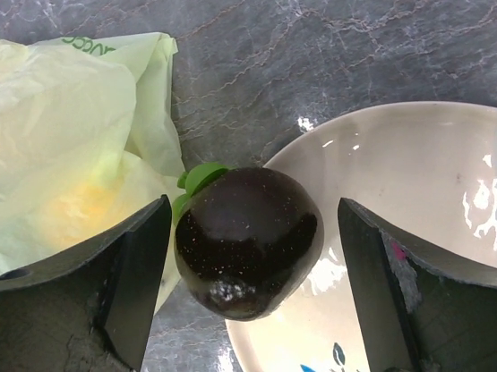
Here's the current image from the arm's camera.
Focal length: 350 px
[request] Determine the left-right offset of the small dark purple-brown round fruit at pixel (247,240) from the fingertips. Use inches. Leave out the unit. Positive means right.
[reply] -0.1
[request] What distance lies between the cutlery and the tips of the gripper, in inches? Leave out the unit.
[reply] No cutlery in view
